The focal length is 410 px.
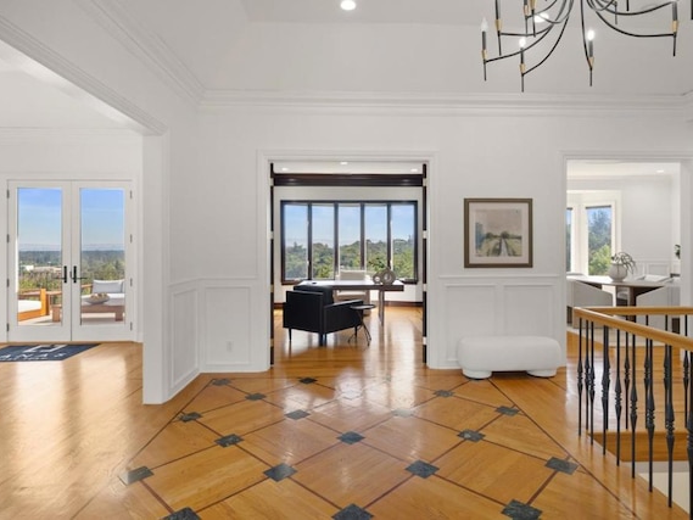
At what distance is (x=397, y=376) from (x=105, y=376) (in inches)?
119

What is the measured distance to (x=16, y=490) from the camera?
2.31 m

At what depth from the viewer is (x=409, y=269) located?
31.8ft

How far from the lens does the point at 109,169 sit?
580cm

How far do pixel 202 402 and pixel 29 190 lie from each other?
14.5ft

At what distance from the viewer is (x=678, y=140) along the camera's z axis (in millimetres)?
4409

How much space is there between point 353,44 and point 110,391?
4.00 metres

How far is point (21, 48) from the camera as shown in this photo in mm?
2060

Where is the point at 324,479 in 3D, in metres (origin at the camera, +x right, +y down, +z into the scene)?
(-0.12, 1.27, 2.36)

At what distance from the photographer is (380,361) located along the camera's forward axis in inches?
187

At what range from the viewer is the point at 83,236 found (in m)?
5.81

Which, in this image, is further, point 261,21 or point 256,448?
point 261,21

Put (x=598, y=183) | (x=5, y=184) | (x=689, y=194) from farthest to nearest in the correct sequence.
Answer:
(x=598, y=183), (x=5, y=184), (x=689, y=194)

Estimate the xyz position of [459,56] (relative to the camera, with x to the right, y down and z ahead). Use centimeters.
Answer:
(112, -200, 395)

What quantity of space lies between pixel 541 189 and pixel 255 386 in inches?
144

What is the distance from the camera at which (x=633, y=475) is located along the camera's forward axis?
229 centimetres

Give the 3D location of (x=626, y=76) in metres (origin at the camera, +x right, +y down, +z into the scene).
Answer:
(2.91, -1.91, 4.09)

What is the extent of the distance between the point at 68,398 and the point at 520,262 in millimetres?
4604

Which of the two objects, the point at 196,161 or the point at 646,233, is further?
the point at 646,233

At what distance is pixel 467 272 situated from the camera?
4.44 meters

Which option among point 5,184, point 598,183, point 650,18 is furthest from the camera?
point 598,183

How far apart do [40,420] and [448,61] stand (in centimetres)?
471

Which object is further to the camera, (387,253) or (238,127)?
(387,253)
